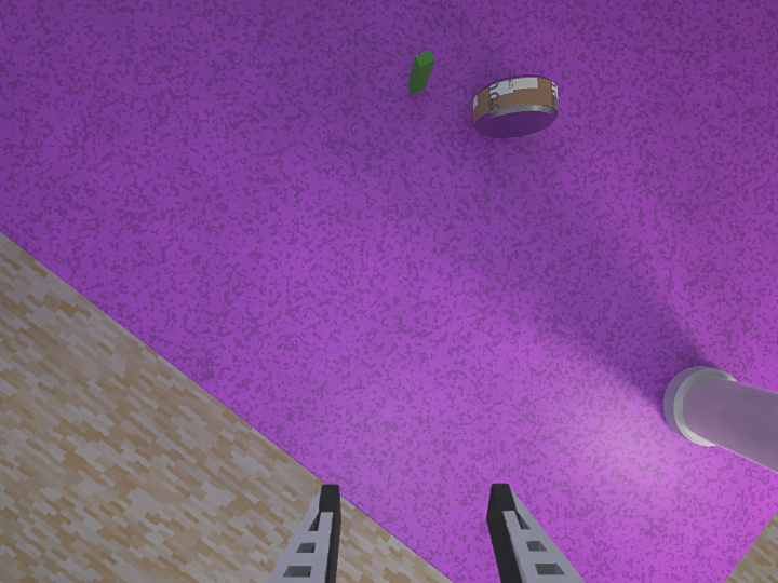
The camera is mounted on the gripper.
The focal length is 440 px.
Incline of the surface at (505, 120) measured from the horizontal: 90 degrees
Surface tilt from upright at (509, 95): 63 degrees
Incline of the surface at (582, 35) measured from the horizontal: 0 degrees
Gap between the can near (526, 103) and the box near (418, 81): 52 millimetres
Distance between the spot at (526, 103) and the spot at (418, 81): 118 millimetres
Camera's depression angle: 85 degrees
